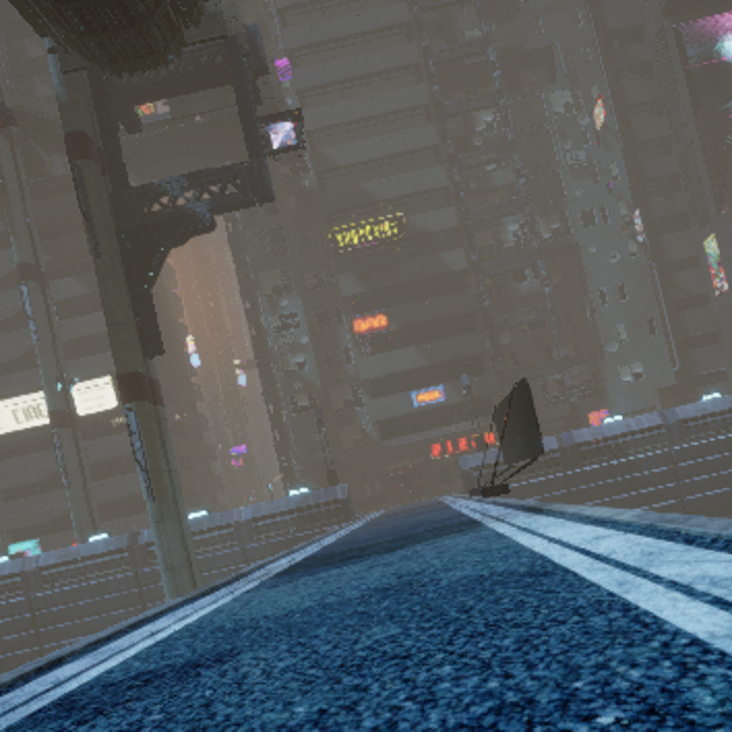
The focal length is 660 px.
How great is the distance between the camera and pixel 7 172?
4397 centimetres

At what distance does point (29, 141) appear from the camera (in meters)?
50.6

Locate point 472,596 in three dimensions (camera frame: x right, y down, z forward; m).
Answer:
(0.58, 1.25, 3.37)

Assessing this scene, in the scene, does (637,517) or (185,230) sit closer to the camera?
(637,517)

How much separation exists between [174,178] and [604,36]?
1681 inches

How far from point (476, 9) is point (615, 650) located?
5750 cm

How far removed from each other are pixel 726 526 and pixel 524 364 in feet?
152

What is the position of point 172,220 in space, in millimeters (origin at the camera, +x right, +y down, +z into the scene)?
(-7108, -5157, 26797)

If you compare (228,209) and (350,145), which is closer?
(228,209)

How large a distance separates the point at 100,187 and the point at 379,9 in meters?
32.8

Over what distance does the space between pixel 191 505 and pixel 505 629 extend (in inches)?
2222

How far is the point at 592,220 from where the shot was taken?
50.7 metres

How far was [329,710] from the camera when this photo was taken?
1975 mm

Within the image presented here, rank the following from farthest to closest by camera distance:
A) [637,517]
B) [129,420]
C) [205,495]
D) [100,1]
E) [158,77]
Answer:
[205,495]
[158,77]
[129,420]
[100,1]
[637,517]

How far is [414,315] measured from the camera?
4722cm

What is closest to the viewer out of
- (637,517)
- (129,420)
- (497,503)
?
(637,517)

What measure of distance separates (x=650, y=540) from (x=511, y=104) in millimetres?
53753

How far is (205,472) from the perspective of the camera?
201 ft

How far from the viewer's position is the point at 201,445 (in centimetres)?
6225

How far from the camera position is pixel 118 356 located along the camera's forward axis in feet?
81.9

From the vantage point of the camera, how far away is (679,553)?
3.25 m

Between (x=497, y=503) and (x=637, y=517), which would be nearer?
(x=637, y=517)

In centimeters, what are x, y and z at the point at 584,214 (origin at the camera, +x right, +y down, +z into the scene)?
(1652, -1096, 5085)
